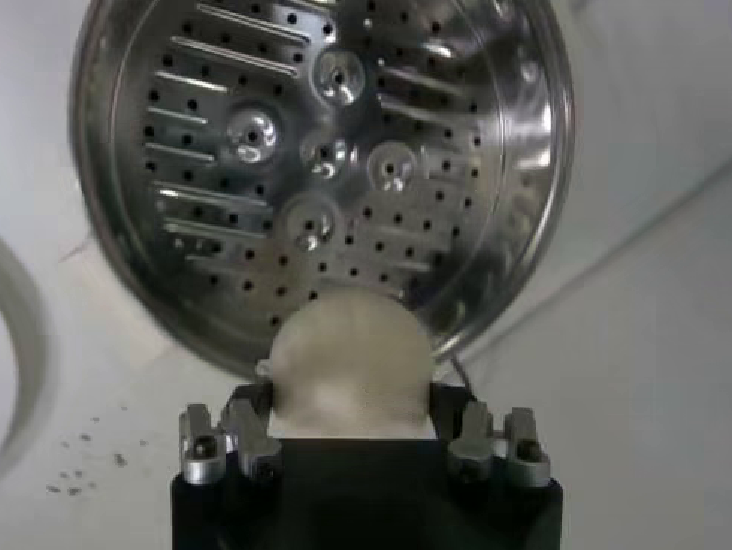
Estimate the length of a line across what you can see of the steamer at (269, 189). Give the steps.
True size ~ 28.7 cm
Endpoints: (81, 189), (566, 189)
Size in the image = 566 - 81 = 485 px
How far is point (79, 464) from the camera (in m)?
0.50
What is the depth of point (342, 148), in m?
0.35
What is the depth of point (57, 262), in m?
0.46
